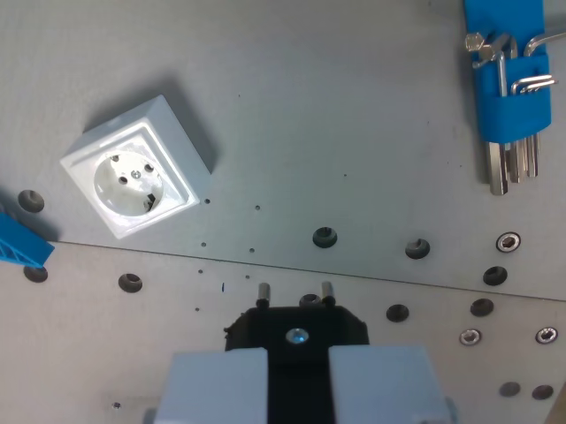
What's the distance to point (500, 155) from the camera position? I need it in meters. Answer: About 0.355 m.
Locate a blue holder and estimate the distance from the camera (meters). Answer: (508, 80), 0.327 m
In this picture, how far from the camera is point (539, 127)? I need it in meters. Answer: About 0.341 m.
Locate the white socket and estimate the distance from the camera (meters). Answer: (137, 170), 0.334 m
